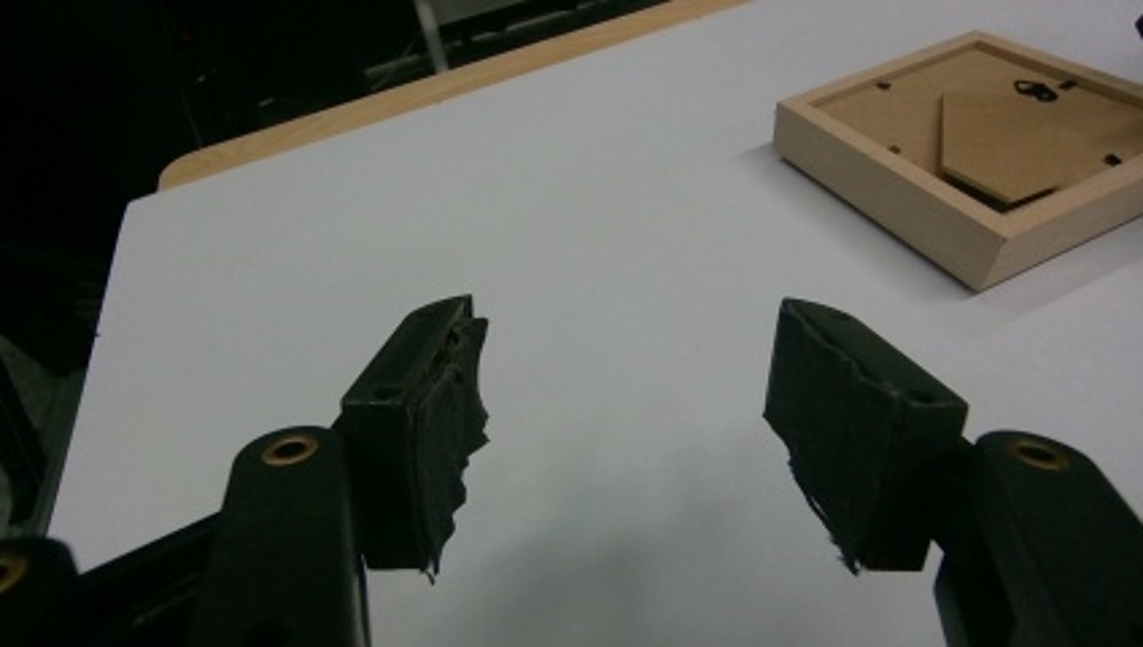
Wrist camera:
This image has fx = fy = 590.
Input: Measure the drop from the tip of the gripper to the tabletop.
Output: 81 millimeters.
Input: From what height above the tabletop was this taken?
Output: 169 millimeters.
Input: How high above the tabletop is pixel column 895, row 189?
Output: 24 millimeters.
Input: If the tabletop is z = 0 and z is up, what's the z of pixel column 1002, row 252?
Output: 23 millimeters.
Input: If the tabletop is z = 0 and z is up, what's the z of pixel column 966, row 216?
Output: 29 millimeters.
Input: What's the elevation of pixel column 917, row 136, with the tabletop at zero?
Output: 27 millimeters.
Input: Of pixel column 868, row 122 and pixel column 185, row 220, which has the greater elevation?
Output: Pixel column 868, row 122.
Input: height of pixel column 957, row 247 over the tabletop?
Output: 16 millimeters.
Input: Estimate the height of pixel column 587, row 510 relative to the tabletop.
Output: 0 millimeters.
